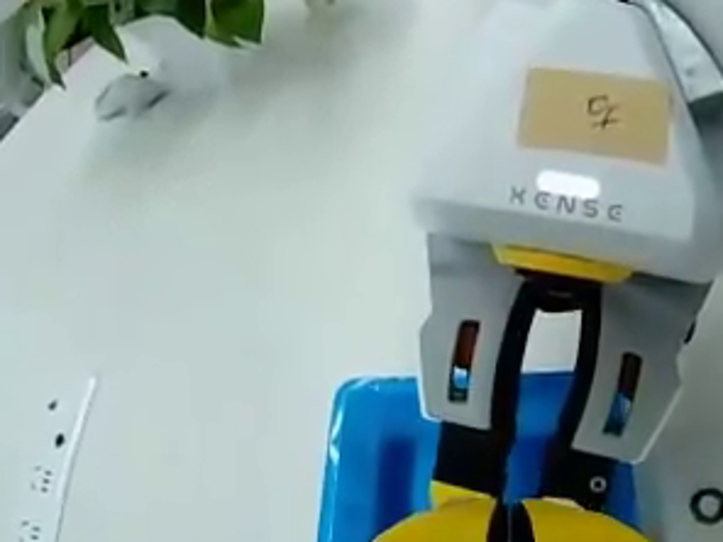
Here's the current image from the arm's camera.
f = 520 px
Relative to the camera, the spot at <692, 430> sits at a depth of two hundred seven millimetres.
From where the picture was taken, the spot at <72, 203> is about five hundred twenty-two millimetres away.
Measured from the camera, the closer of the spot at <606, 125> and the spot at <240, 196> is the spot at <606, 125>.
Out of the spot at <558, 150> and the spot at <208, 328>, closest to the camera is the spot at <558, 150>.
